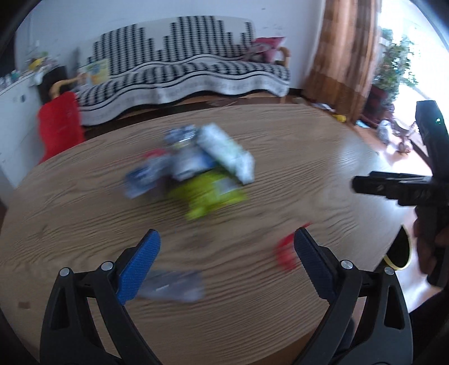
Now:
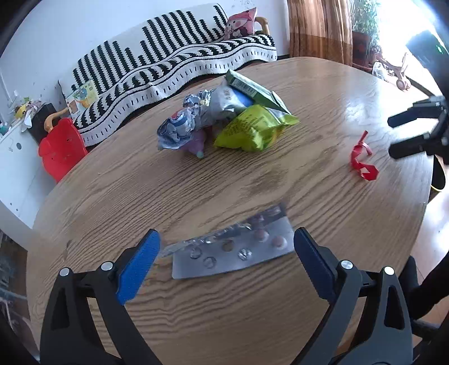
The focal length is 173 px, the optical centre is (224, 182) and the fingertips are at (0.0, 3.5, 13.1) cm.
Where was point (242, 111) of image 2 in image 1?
[198, 175]
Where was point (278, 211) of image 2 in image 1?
[191, 272]
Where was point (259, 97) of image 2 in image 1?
[221, 163]
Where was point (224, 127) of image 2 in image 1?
[180, 184]
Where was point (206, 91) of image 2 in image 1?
[190, 128]
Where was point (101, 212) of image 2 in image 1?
[74, 214]
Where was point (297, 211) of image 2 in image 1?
[207, 275]
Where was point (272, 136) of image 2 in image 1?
[214, 207]
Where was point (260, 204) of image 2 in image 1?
[182, 260]
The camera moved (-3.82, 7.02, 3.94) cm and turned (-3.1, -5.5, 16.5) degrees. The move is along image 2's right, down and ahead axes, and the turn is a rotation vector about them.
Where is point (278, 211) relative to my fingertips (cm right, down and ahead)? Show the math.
Same point in image 1: (191, 272)
Lens distortion: too large to triangulate
Depth by eye ≈ 14.9 cm
Right of the camera ≈ 4.9 cm
Down from the camera ≈ 2.6 cm
From the fingertips = (right, down, depth) - fingertips = (4.9, 2.6, 14.9) - (0.0, 3.5, 13.1) = (4.9, -0.9, 1.8) cm
Between the fingers? no
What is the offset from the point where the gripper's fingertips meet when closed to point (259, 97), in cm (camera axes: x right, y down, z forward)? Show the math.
Same point in image 1: (221, 163)
Lens distortion: too large to triangulate
Depth by eye ≈ 19.9 cm
Right of the camera ≈ 4.4 cm
Down from the camera ≈ -10.9 cm
From the fingertips = (right, down, depth) - fingertips = (4.4, -10.9, 19.9) - (0.0, 3.5, 13.1) = (4.4, -14.4, 6.8) cm
Between the fingers? no
